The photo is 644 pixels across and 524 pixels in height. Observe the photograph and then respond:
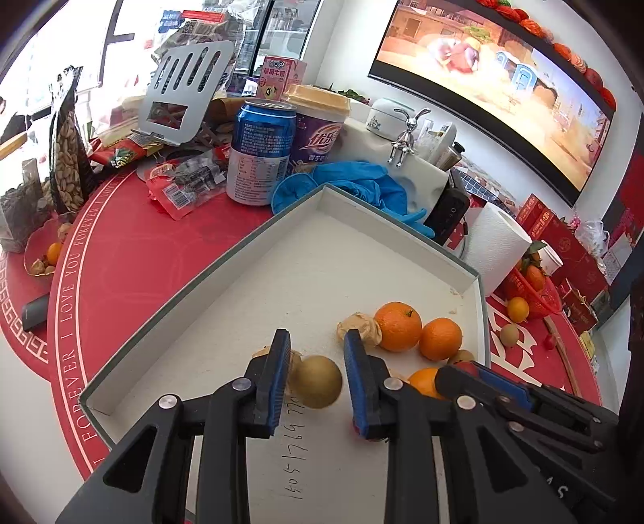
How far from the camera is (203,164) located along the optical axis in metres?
0.248

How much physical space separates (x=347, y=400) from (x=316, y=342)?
4.5 cm

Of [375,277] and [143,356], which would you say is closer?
[143,356]

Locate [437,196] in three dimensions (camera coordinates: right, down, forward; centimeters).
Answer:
(15.3, -9.9, 27.3)

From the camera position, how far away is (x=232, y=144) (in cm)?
21.2

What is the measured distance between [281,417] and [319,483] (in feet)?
0.149

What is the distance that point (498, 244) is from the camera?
224mm

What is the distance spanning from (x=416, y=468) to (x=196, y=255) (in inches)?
8.05

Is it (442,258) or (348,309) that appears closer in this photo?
(348,309)

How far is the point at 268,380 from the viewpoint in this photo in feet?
0.267

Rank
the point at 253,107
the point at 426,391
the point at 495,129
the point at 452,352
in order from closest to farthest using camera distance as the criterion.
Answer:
the point at 426,391, the point at 452,352, the point at 253,107, the point at 495,129

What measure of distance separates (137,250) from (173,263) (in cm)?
4.1

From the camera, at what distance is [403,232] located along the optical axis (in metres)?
0.253

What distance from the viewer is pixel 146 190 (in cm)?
23.2

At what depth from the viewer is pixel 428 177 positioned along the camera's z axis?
10.23 inches

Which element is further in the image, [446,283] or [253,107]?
[446,283]

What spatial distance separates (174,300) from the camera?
0.120 m

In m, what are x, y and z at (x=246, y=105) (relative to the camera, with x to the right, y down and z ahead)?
(-0.064, -0.158, 0.185)

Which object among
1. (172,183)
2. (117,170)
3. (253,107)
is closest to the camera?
(253,107)

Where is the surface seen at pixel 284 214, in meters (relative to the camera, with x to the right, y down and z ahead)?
(-0.026, -0.051, 0.201)

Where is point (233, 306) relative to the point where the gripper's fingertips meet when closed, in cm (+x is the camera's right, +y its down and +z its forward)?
(-5.7, -1.3, 3.4)

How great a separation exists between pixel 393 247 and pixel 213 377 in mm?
223

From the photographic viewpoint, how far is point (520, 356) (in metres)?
0.215

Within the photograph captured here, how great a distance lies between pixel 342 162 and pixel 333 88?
188.9 cm

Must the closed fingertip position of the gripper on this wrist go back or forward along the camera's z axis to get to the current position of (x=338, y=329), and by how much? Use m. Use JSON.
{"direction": "forward", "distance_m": 0.027}

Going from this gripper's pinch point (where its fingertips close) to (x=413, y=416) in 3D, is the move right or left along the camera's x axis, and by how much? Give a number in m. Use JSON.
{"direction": "right", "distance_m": 0.030}

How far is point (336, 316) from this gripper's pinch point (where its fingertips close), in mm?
56
